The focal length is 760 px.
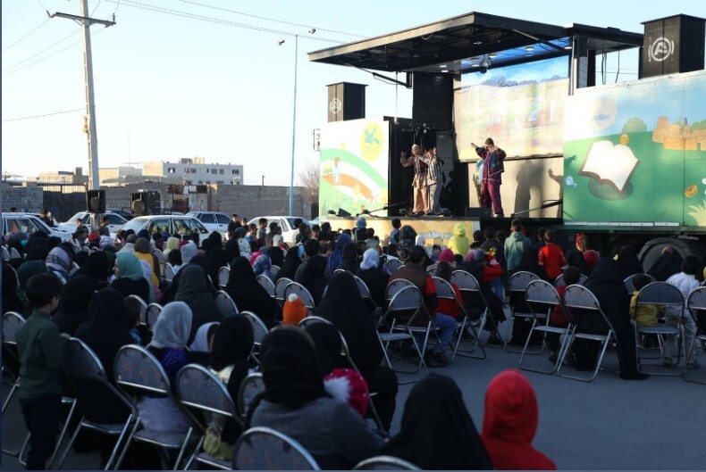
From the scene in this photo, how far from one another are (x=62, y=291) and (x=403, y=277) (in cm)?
339

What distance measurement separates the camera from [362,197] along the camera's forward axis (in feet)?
69.3

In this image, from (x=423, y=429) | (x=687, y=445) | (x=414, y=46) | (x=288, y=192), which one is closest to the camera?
(x=423, y=429)

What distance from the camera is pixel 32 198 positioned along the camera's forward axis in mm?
35531

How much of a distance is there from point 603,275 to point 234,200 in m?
52.2

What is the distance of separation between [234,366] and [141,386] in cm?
53

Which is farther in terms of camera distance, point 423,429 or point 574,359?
point 574,359

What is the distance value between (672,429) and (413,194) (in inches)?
597

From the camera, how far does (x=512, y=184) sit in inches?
766

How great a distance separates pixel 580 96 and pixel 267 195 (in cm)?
4817

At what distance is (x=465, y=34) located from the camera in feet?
57.7

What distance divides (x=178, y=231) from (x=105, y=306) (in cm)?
1557

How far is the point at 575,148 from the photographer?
50.6 ft

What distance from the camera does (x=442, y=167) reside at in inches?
847

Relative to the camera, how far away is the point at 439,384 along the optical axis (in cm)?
259

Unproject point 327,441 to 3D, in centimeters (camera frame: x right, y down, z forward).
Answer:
(-10, 83, 305)

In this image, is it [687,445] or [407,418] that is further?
[687,445]

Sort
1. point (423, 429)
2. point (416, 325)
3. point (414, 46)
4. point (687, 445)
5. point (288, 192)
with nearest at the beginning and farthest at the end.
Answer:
point (423, 429)
point (687, 445)
point (416, 325)
point (414, 46)
point (288, 192)

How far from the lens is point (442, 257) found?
9.40m

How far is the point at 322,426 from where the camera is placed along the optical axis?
120 inches

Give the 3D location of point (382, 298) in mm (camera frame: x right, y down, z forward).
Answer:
(308, 664, 8047)

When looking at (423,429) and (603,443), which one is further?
(603,443)

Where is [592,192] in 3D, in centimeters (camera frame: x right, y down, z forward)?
(479, -87, 1513)
